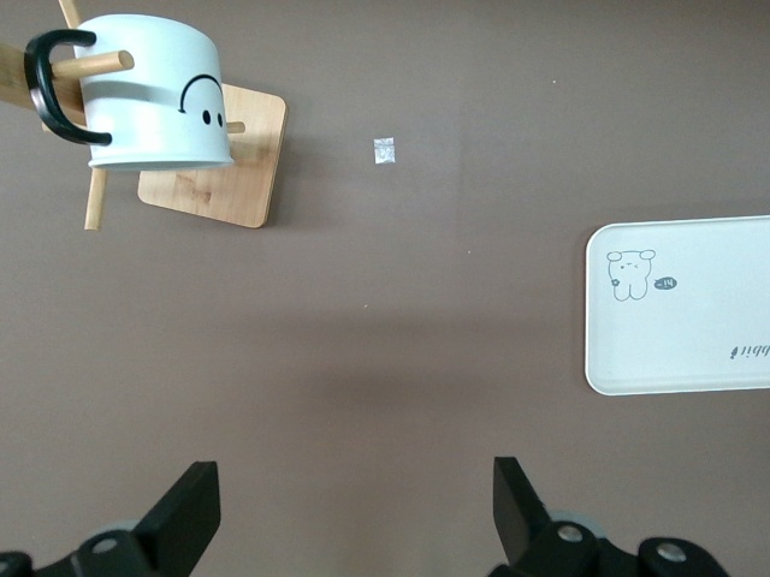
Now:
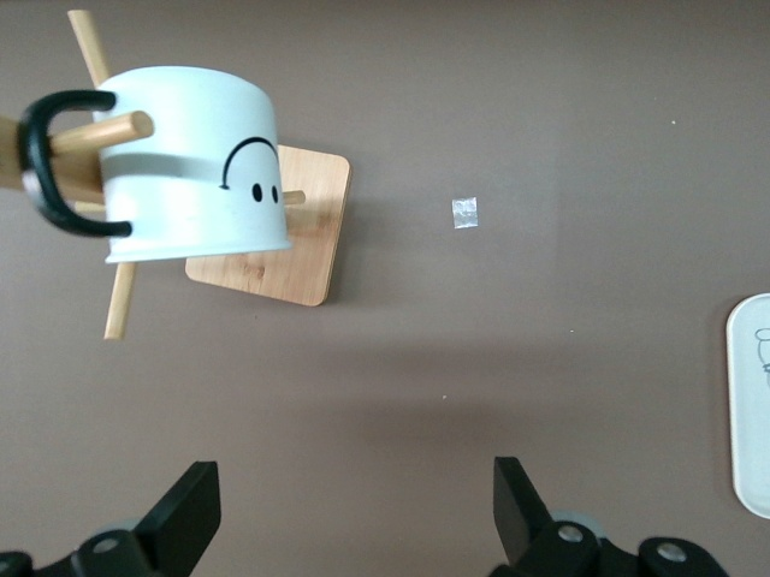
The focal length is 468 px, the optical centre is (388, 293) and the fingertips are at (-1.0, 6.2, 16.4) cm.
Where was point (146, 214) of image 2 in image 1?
[121, 128]
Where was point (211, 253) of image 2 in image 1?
[170, 160]
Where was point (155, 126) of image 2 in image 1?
[134, 62]
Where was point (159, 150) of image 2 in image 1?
[132, 80]
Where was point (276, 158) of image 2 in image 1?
[220, 92]
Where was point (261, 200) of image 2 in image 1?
[209, 123]
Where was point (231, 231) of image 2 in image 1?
[187, 144]
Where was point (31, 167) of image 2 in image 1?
[38, 86]
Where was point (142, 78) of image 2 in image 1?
[115, 23]
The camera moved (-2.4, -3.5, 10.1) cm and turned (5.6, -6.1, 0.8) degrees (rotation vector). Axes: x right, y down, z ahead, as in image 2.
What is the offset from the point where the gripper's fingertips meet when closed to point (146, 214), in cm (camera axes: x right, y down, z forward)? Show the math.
Match in image 1: (121, 128)
Lens distortion: small
Corrected for the turn = (121, 128) rotated by (-5.6, 6.1, -0.8) degrees = (188, 188)
Shift in x = 188 - 146 = 42 px
Pixels from centre = 188 - 388 = -200 px
Depth = (focal length × move right - pixels from centre × move ahead) / shift = (468 × (-2.4) - (-200) × 10.1) / 42 = (-1123.2 - (-2020)) / 42 = 896.8 / 42 = 21.4 cm
Right of the camera ≈ -11.2 cm
Down from the camera ≈ -3.7 cm
Offset = (right, down, depth) - fingertips = (-11.2, -3.7, 21.4) - (-1.0, 6.2, 16.4) = (-10.2, -9.9, 5.0) cm
Between the fingers? no
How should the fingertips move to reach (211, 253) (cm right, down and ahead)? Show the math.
Match in image 1: (170, 160)
Lens distortion: small
Corrected for the turn = (170, 160) rotated by (-5.6, 6.1, -0.8) degrees = (231, 215)
Shift in y = 215 - 253 = -38 px
Pixels from centre = 215 - 293 = -78 px
Depth = (focal length × move down - pixels from centre × move ahead) / shift = (468 × (-3.5) - (-78) × 10.1) / (-38) = (-1638 - (-787.8)) / (-38) = -850.2 / (-38) = 22.4 cm
Right of the camera ≈ -8.6 cm
Down from the camera ≈ -2.0 cm
Offset = (right, down, depth) - fingertips = (-8.6, -2.0, 22.4) - (-1.0, 6.2, 16.4) = (-7.6, -8.2, 6.0) cm
Between the fingers? no
